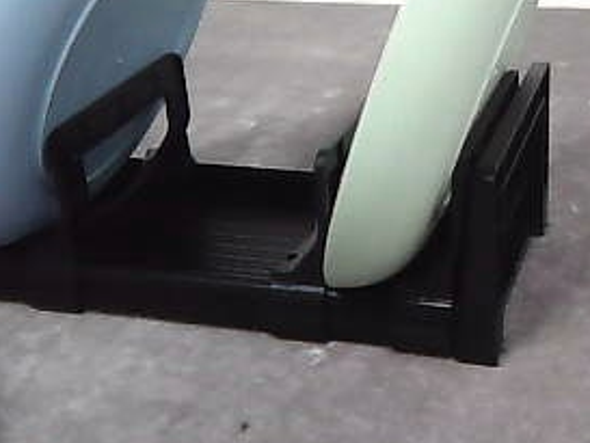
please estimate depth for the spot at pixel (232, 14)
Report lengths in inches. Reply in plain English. The estimated depth of the spot at pixel (232, 14) from the camera is 31.5 inches.
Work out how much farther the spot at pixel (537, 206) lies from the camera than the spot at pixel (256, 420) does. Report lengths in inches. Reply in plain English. How much farther the spot at pixel (537, 206) is than the spot at pixel (256, 420) from the camera: 3.7 inches.
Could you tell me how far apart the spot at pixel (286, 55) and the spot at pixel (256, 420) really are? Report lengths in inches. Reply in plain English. The distance separating the spot at pixel (286, 55) and the spot at pixel (256, 420) is roughly 15.8 inches.
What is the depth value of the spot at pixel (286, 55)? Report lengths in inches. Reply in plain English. Measured from the camera, the spot at pixel (286, 55) is 27.5 inches away.
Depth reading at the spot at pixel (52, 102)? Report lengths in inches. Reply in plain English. The camera's distance to the spot at pixel (52, 102) comes out to 15.0 inches.
